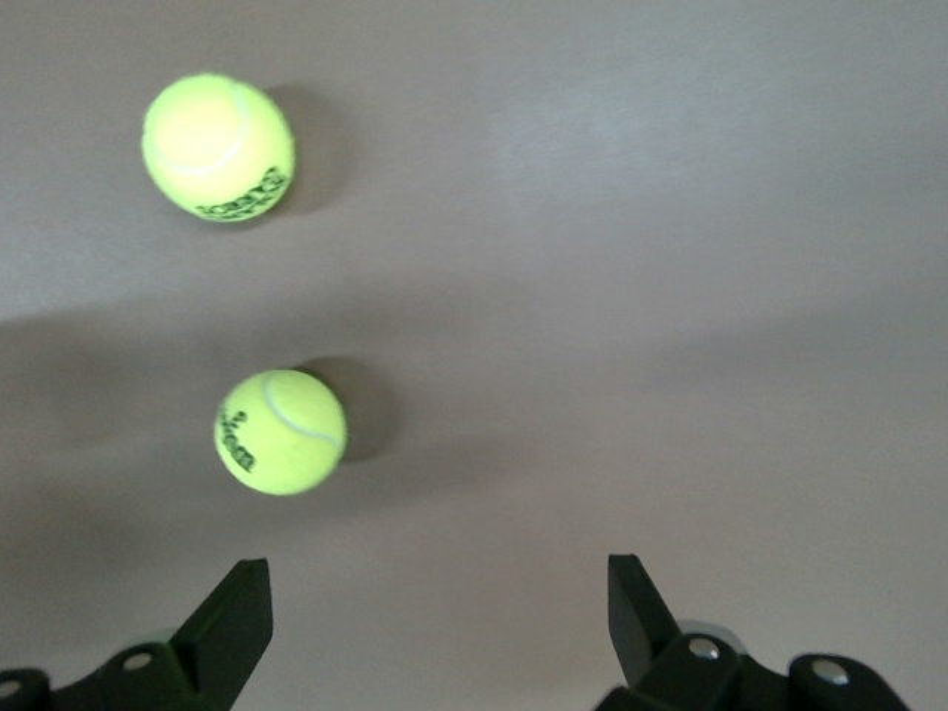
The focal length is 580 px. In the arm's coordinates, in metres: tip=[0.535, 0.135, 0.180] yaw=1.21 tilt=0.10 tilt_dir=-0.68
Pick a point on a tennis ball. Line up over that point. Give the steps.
Tennis ball: at (215, 139)
Where the gripper would land: (465, 394)
Gap right in the picture ≈ -0.107 m
Gap up in the picture ≈ 0.135 m
Picture right, in the arm's axes = (cos(yaw), sin(yaw)) = (cos(1.21), sin(1.21)) = (0.353, 0.936)
Picture up, in the arm's axes = (-sin(yaw), cos(yaw)) = (-0.936, 0.353)
Move = gap right × picture right + gap up × picture up = -0.107 × (0.353, 0.936) + 0.135 × (-0.936, 0.353) = (-0.164, -0.052) m
Target = tip + move = (0.535, 0.135) + (-0.164, -0.052) = (0.371, 0.083) m
Distance to move = √((-0.164)² + (-0.052)²) = 0.172 m
Lined up to begin with (within 0.02 m)? 0.172 ≥ 0.02, so no
